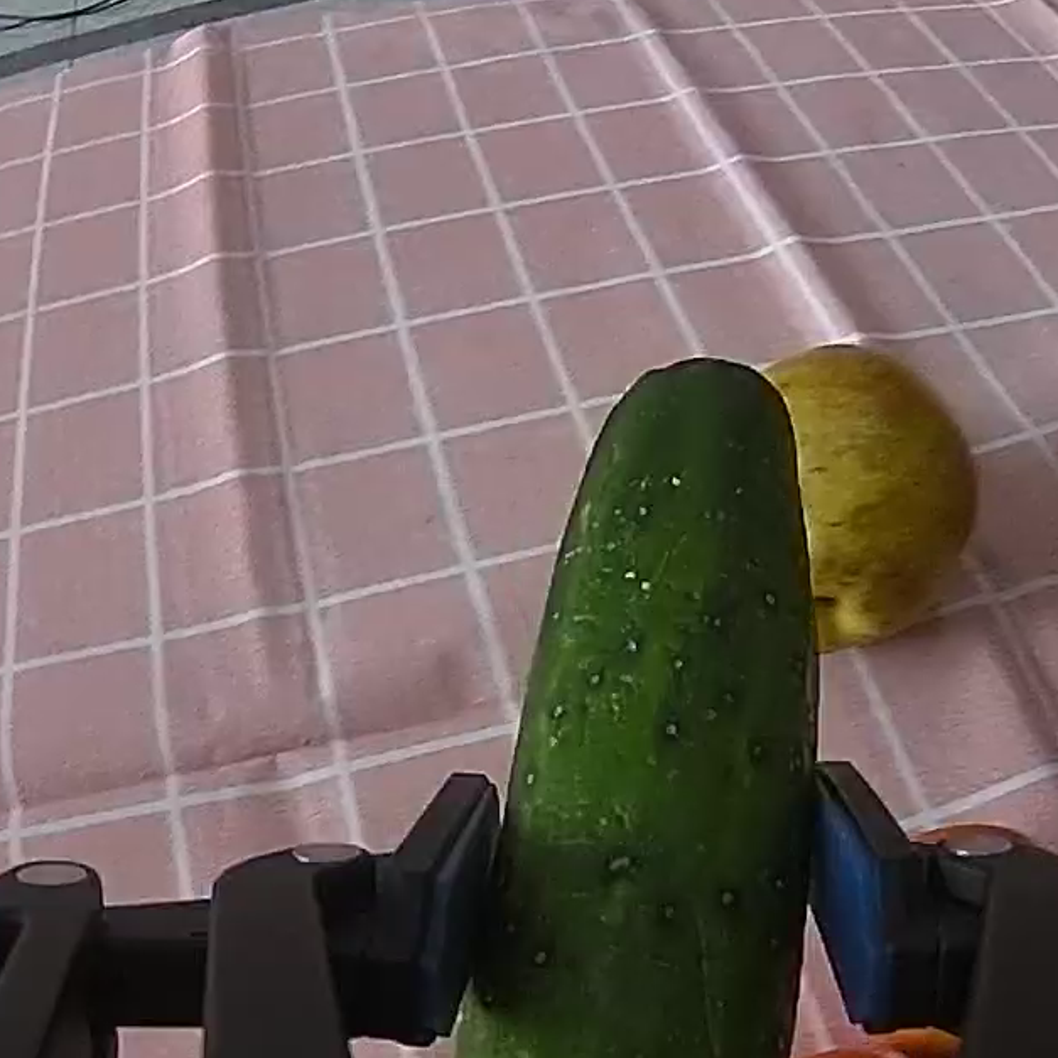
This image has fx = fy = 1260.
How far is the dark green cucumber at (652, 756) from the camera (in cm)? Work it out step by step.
True size ≈ 3.4 cm
Edge pixels: (517, 740), (815, 777)
Size in pixels = √((815 − 517)² + (777 − 740)²) = 300 px
Depth = focal length × true size / size in pixels = 1260 × 3.4 / 300 = 14.3 cm
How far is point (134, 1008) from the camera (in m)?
0.089
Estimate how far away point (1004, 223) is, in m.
0.401
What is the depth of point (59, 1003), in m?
0.075
